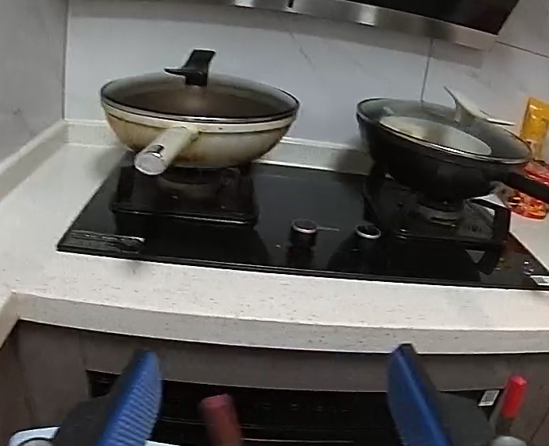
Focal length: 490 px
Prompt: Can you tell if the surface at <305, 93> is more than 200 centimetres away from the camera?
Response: No

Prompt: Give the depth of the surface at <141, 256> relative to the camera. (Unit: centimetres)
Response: About 61.9 centimetres

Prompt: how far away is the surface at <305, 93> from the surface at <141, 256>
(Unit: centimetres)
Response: About 57.1 centimetres

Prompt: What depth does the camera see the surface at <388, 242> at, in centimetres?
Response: About 75.7 centimetres

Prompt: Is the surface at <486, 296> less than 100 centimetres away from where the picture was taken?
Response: Yes

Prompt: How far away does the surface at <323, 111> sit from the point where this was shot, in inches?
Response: About 41.1 inches

